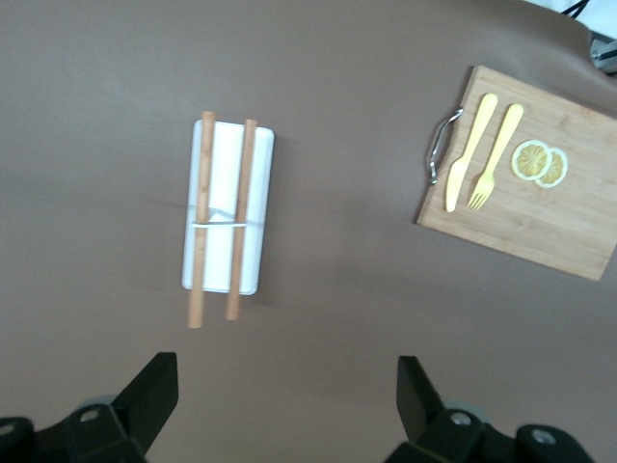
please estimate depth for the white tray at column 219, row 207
About 0.488m from the camera.
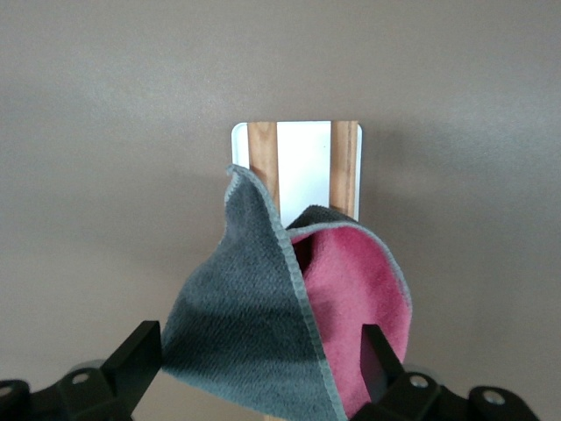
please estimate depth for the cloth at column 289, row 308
About 0.138m from the camera.
